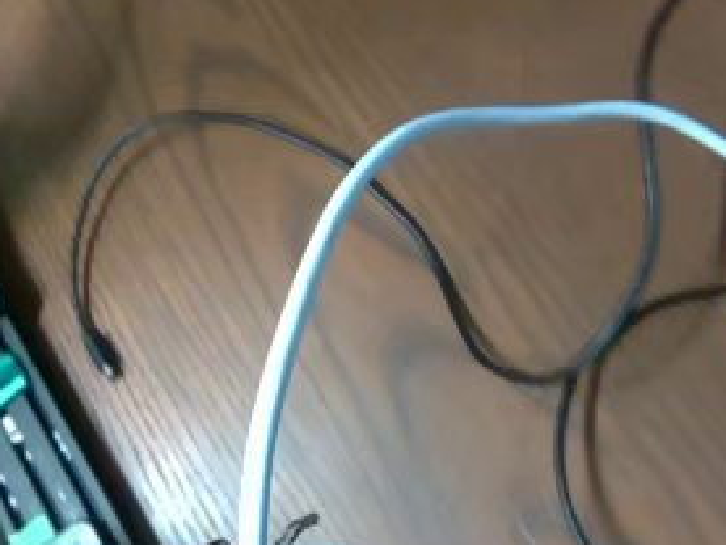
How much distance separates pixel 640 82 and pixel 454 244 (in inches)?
4.60

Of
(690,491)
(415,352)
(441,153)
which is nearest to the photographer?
(690,491)

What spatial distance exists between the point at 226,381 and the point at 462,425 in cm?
12.2

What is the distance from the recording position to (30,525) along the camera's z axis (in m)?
0.414

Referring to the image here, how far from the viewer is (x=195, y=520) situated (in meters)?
0.419

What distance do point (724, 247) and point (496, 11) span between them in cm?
16.5

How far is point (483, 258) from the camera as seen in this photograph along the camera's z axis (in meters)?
0.428

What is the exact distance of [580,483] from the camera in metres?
0.390

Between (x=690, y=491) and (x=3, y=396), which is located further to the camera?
(x=3, y=396)

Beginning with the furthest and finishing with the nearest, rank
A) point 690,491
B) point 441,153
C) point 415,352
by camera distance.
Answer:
point 441,153, point 415,352, point 690,491

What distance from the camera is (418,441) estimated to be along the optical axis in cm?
40.9

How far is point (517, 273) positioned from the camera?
423mm

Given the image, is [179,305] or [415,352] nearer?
[415,352]

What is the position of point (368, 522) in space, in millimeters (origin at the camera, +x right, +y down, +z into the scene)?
(2, 119, 402)

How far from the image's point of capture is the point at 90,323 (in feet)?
1.513

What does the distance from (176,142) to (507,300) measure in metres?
0.205

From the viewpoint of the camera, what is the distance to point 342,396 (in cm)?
42.3

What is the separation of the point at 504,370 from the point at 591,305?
1.95 inches

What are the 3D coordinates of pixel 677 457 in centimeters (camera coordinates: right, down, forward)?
(13.4, 8.1, 38.6)

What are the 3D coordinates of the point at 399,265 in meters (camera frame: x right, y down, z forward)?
(0.017, -0.003, 0.436)

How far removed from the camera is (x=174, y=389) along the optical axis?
442 mm

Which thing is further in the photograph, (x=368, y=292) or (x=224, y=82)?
(x=224, y=82)

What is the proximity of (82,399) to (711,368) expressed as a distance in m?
0.311
